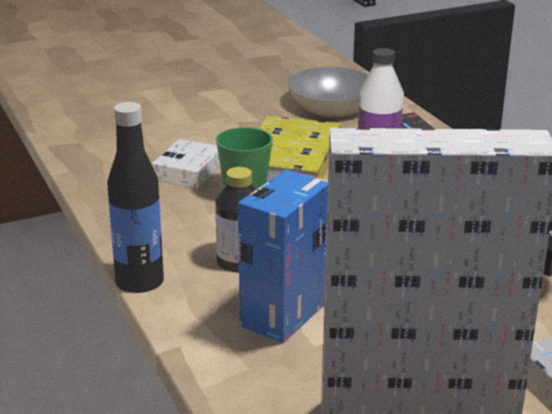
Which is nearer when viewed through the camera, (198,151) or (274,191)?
(274,191)

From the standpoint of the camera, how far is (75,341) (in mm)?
2223

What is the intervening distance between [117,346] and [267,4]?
0.80 m

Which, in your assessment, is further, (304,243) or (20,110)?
(20,110)

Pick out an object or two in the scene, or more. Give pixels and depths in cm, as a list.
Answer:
- box [282,254]: 111.4 cm

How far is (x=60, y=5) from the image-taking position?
7.357ft

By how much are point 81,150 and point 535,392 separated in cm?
82.2

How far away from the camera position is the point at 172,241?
4.486ft

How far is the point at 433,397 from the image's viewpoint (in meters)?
1.01

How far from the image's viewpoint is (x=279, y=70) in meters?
1.91

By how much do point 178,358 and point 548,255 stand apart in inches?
18.77

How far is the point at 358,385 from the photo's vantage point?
1003 mm

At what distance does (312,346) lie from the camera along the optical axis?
1165 mm

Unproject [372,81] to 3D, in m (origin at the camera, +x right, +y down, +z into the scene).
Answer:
(0.133, -0.174, 1.438)

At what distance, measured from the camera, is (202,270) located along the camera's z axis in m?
1.30

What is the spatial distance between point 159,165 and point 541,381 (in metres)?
0.66

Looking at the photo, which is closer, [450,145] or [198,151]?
[450,145]

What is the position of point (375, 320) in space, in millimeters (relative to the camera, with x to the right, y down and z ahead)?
(93, 105, 966)
